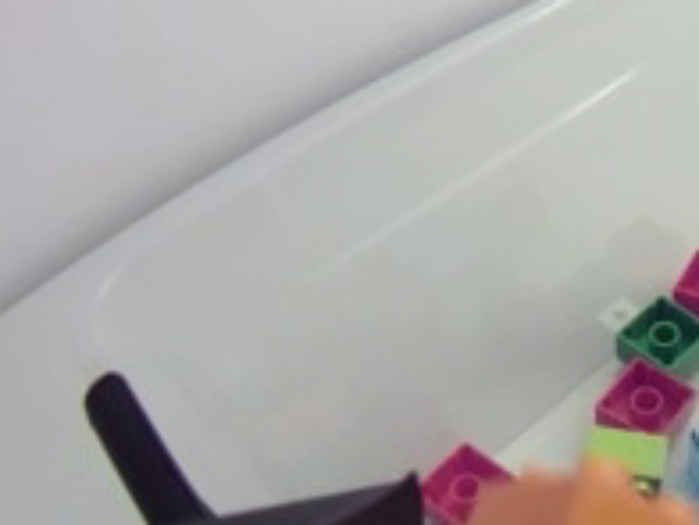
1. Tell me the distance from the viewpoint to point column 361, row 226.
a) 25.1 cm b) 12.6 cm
a) 25.1 cm
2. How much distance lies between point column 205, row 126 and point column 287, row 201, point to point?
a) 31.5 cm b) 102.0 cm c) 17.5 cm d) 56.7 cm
a) 31.5 cm
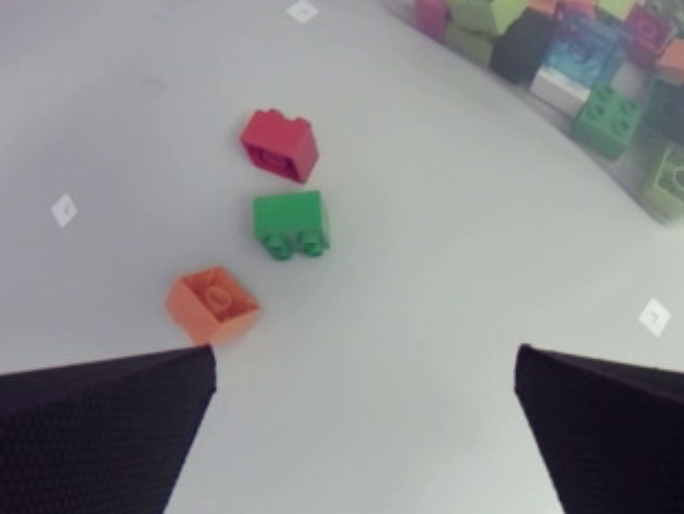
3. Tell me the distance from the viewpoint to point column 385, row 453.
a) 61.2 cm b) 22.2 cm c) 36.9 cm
b) 22.2 cm
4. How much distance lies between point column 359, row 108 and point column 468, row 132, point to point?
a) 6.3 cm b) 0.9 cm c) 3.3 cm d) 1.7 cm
a) 6.3 cm
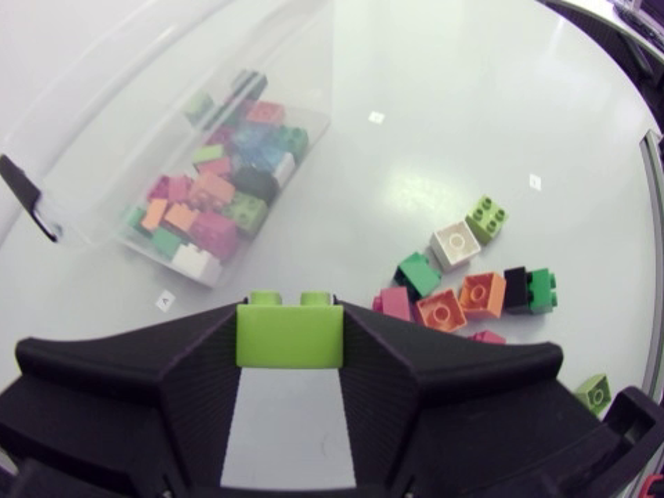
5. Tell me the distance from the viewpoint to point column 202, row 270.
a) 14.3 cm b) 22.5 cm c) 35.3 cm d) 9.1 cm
b) 22.5 cm
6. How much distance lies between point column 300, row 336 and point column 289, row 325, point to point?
0.5 cm
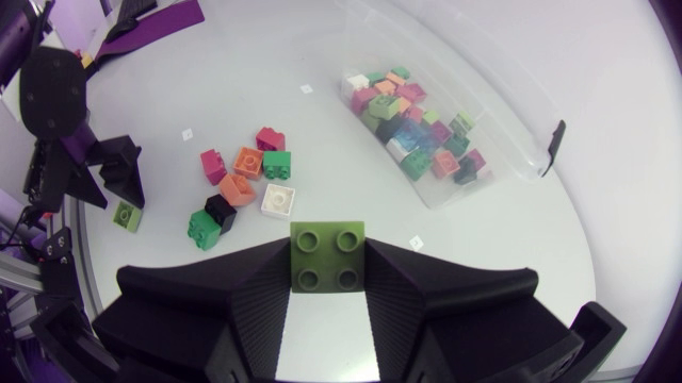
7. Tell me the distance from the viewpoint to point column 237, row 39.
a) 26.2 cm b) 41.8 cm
b) 41.8 cm
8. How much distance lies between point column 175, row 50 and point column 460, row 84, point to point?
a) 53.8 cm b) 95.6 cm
a) 53.8 cm
